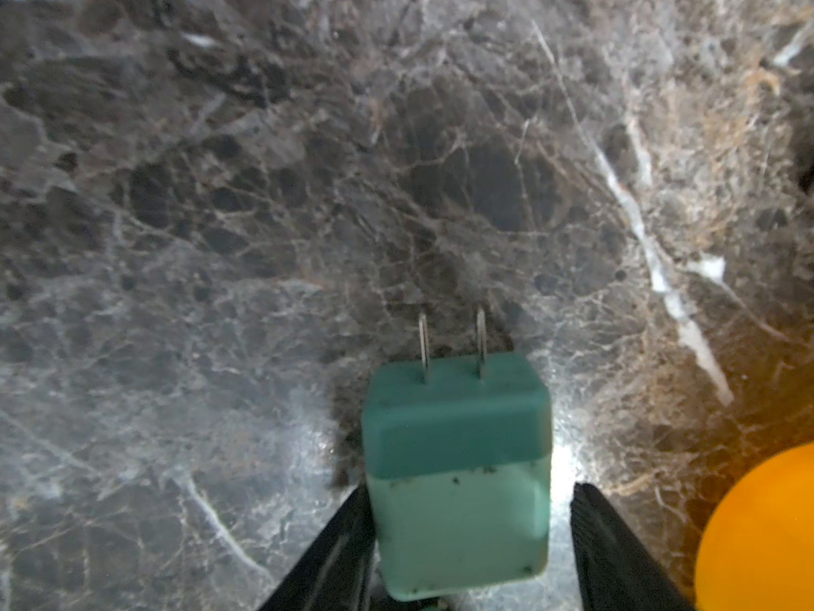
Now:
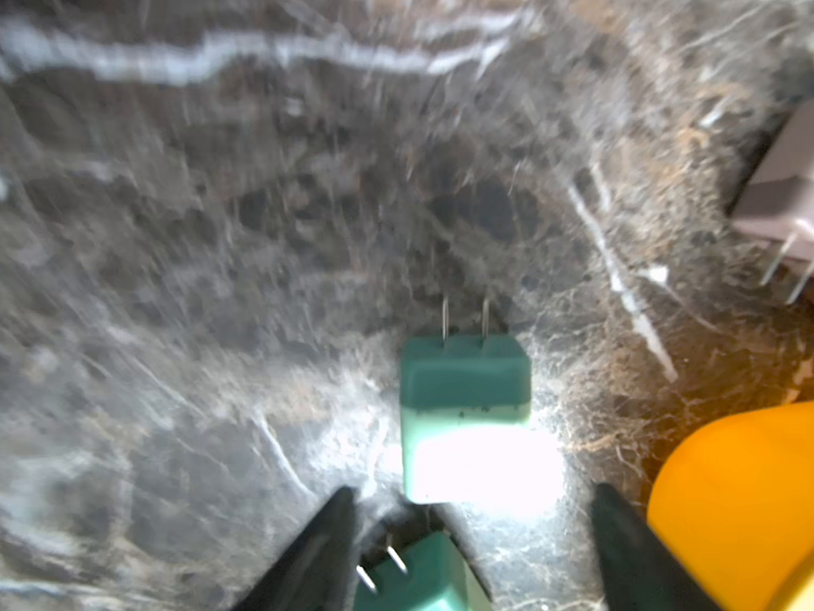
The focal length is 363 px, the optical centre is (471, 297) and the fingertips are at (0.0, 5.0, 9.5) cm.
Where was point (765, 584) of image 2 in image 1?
out of view
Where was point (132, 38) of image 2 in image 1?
out of view
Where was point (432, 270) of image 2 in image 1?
[412, 270]
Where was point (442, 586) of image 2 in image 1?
out of view
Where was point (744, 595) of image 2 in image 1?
out of view
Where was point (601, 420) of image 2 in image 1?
[637, 456]
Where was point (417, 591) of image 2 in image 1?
out of view
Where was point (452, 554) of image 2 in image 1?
out of view
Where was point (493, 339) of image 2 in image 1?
[496, 363]
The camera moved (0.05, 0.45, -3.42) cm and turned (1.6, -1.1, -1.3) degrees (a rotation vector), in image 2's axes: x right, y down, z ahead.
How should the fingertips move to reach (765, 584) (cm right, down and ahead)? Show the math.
Same point in image 1: out of view, so can't triangulate
Depth by eye ≈ 8.8 cm
Right of the camera ≈ 7.2 cm
Down from the camera ≈ 6.6 cm
Offset = (right, down, depth) - fingertips = (7.2, 6.6, 8.8) - (0.0, 5.0, 9.5) = (7.2, 1.6, -0.7) cm
Between the fingers? no
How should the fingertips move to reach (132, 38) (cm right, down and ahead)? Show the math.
Same point in image 1: out of view, so can't triangulate
Depth by eye ≈ 10.6 cm
Right of the camera ≈ -9.9 cm
Down from the camera ≈ -7.1 cm
Offset = (right, down, depth) - fingertips = (-9.9, -7.1, 10.6) - (0.0, 5.0, 9.5) = (-9.9, -12.1, 1.1) cm
Between the fingers? no
